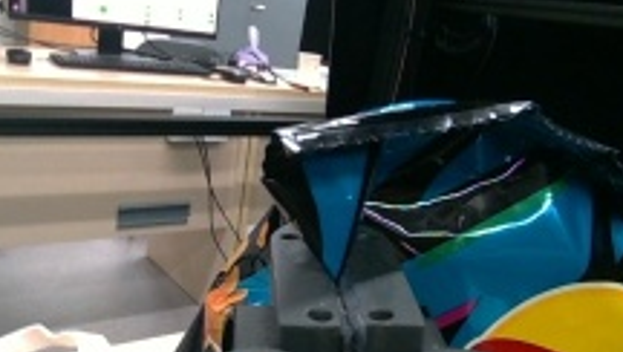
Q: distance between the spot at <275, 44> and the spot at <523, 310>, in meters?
4.05 metres
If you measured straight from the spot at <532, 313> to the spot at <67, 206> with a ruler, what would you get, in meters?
1.56 metres
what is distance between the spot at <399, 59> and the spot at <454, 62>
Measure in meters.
0.16 metres
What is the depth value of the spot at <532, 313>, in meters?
0.13 metres
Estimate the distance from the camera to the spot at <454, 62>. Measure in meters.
1.64 metres
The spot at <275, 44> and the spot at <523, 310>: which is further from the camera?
The spot at <275, 44>
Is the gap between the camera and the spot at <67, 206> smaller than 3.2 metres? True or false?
True
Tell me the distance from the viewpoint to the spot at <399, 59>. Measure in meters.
1.58 metres
